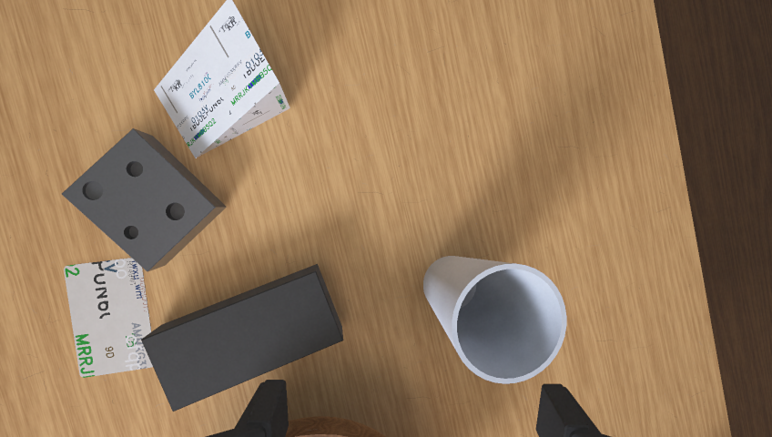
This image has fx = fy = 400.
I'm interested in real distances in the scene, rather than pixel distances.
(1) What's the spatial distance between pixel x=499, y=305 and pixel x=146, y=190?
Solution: 26cm
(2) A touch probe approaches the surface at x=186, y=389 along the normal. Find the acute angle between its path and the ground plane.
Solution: 90 degrees
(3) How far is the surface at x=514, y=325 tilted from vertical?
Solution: 5 degrees
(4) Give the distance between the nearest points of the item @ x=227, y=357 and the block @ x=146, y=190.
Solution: 4cm
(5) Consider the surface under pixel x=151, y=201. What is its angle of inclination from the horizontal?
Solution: 0 degrees
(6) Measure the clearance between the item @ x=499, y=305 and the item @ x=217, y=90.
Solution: 16cm
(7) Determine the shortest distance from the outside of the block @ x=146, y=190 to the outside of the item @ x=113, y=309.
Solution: 1cm
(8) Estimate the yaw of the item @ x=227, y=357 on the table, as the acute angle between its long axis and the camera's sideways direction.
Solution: 21 degrees
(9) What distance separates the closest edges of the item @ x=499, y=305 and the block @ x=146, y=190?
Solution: 17cm
